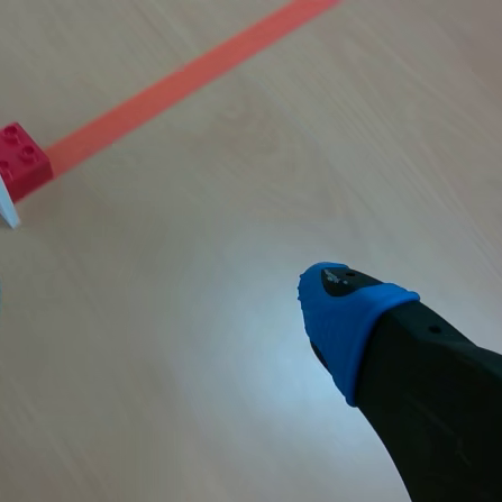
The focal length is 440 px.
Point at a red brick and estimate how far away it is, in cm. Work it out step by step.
Position in the image: (18, 153)
Opposite edges: (2, 128), (36, 188)
Size in the image = √((36 − 2)² + (188 − 128)²) = 69 px
Real size ≈ 3.6 cm
Depth = focal length × real size ÷ size in the image = 440 × 3.6 ÷ 69 = 23.0 cm
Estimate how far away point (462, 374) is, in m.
0.070
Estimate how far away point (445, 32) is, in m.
0.313
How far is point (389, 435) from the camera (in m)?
0.091
